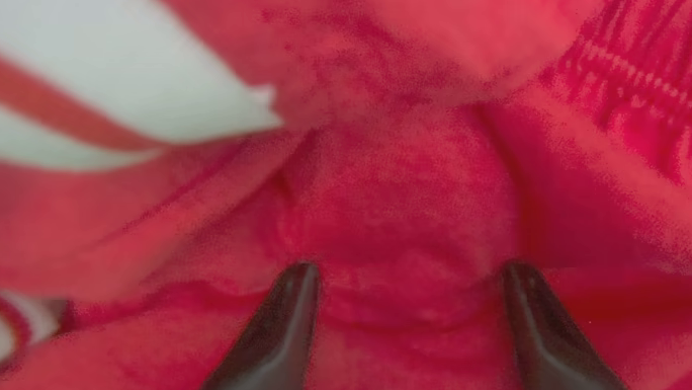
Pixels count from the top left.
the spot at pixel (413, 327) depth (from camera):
9 cm
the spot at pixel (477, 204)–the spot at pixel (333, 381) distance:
4 cm
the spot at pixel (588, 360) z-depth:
7 cm
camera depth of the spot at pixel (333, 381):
9 cm
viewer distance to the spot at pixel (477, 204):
8 cm
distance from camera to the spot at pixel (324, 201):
9 cm
